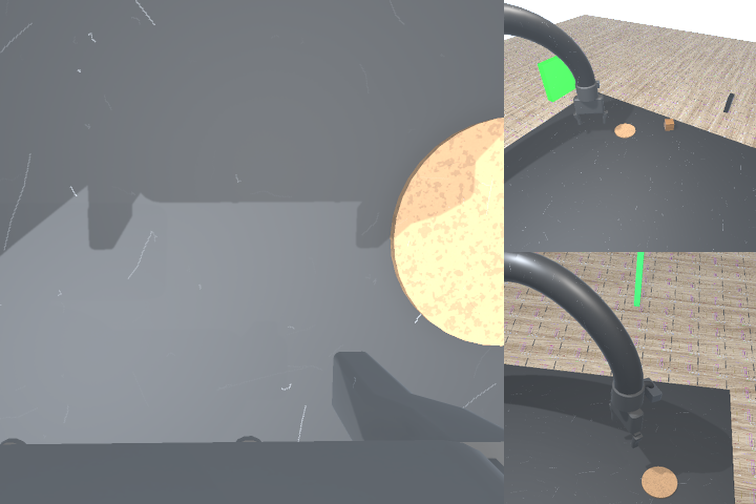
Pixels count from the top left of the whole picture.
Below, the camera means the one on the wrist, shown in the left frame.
Prompt: Is the coaster within a radius of 20 cm around the gripper fingertips? (yes/no)
Response: yes

